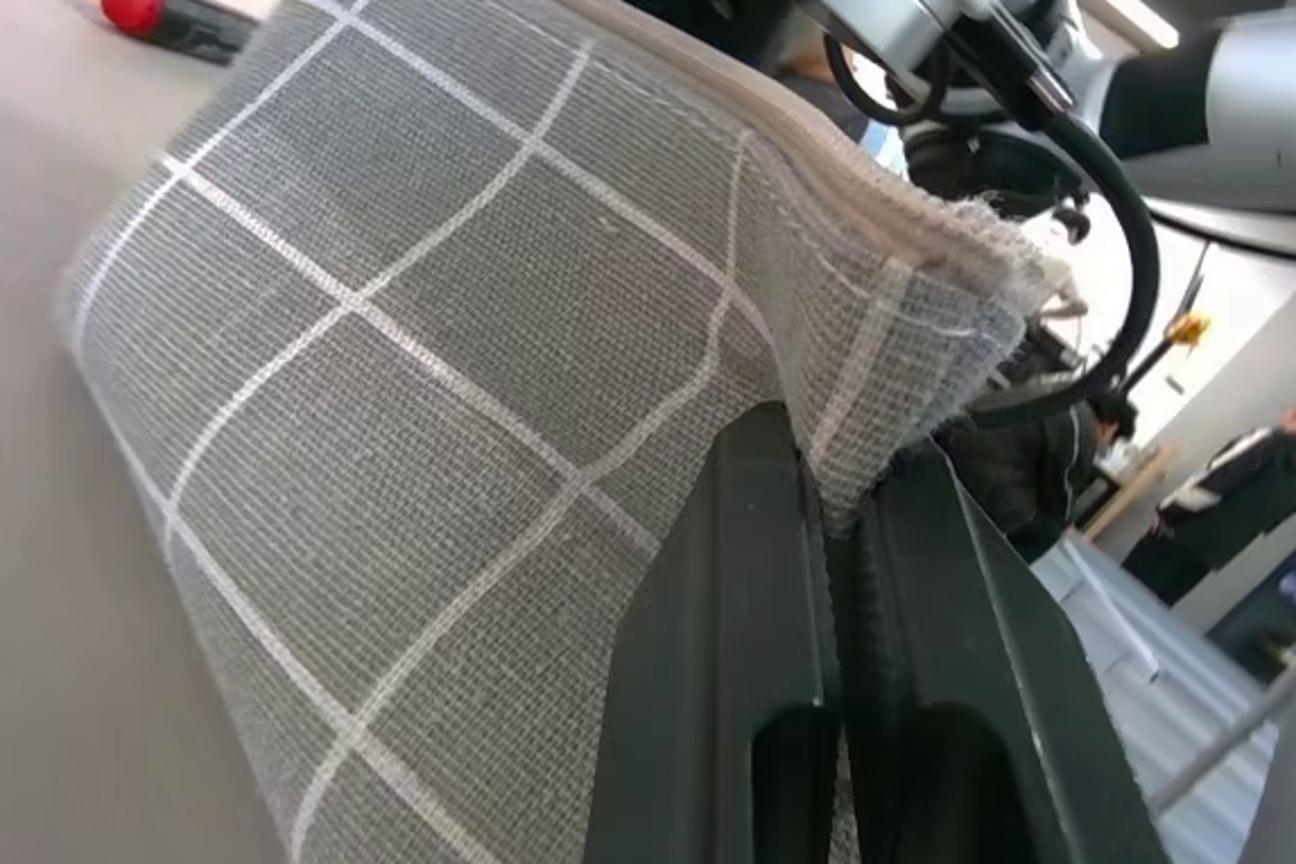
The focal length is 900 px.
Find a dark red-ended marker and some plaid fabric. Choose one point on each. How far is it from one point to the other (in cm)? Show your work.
Dark red-ended marker: pixel (148, 10), depth ≈ 27.5 cm
Plaid fabric: pixel (419, 329), depth ≈ 11.9 cm
Gap in the image plane ≈ 17.6 cm
Depth gap = 27.5 - 11.9 = 15.6 cm
Straight-line distance = sqrt(gap in the image plane^2 + depth gap^2) = sqrt(17.6^2 + 15.6^2) = 23.5 cm
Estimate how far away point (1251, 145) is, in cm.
29.5
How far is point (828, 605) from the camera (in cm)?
6.4
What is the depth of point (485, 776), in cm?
8.9
